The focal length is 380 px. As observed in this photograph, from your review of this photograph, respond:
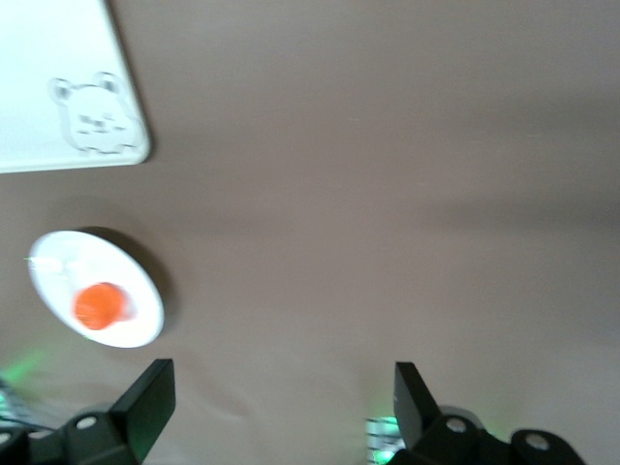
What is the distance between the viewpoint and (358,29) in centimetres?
36.9

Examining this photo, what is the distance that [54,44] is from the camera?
0.446 metres

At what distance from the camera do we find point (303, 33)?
1.252 ft

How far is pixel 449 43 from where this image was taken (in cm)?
35.7

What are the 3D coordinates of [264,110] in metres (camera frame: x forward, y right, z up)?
(0.429, -0.054, 0.141)

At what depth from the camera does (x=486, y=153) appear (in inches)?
15.58

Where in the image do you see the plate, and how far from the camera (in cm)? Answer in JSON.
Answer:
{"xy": [59, 262], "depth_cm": 59.6}

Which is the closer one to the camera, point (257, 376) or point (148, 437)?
point (148, 437)

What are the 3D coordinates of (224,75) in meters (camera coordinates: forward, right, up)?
(0.420, -0.099, 0.179)

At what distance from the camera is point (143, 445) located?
12.4 cm

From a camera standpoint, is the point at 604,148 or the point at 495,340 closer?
the point at 604,148

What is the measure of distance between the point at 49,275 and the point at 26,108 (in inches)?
10.47

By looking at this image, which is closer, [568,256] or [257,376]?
[568,256]

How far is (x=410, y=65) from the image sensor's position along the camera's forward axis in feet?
1.225

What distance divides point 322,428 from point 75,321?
478 millimetres

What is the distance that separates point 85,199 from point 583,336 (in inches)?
27.86

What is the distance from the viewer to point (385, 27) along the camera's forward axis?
0.363m

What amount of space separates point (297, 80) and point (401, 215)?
194 mm

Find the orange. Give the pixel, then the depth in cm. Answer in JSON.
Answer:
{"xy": [98, 305], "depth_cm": 57.6}
